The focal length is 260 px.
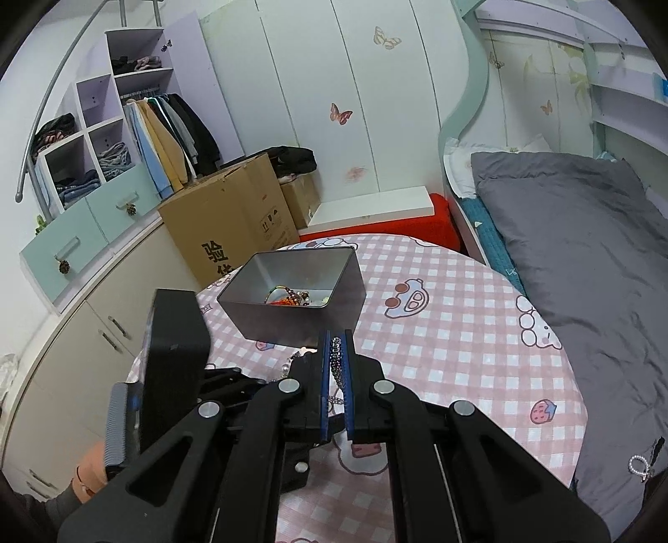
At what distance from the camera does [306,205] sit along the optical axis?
1.30 metres

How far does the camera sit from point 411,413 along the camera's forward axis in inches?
2.47

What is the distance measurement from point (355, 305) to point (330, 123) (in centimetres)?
126.1

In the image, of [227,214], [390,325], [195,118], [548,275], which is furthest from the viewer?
[195,118]

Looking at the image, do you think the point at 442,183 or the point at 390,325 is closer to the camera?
the point at 390,325

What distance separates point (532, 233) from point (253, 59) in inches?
60.58

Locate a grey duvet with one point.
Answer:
[585, 233]

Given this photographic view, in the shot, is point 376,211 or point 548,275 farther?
point 376,211

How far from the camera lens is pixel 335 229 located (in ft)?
4.14

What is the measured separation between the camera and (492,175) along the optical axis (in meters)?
0.90

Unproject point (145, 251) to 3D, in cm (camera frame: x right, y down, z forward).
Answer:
(-77.4, -8.5, 86.4)

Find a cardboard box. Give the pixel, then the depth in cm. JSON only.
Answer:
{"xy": [234, 221], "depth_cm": 86.5}

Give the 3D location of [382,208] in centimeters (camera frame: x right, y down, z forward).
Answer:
(24.3, -31.5, 123.2)

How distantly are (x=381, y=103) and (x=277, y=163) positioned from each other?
0.63 metres

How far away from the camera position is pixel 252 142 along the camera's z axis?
134.0 cm

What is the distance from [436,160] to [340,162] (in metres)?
0.53

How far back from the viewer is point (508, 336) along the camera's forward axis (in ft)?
0.67

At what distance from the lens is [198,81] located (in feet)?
3.44

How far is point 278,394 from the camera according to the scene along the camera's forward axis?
7.2 centimetres
